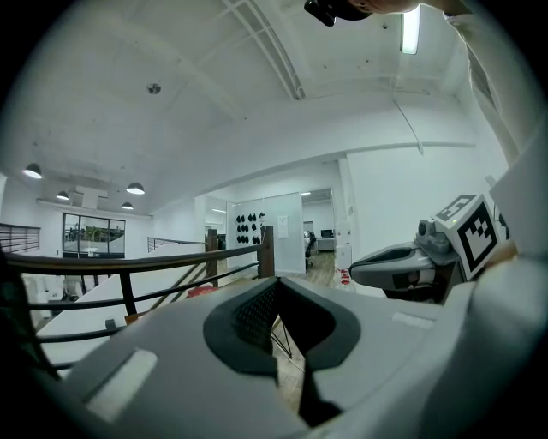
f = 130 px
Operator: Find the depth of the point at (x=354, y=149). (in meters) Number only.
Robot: 1.353
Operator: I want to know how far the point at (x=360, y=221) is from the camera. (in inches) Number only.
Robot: 52.5
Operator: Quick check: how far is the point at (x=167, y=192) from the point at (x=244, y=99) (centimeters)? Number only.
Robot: 349.5
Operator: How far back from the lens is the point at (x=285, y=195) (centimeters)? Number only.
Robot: 387.4
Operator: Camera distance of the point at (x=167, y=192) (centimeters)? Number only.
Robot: 336.6
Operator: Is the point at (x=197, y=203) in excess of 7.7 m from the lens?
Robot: No.
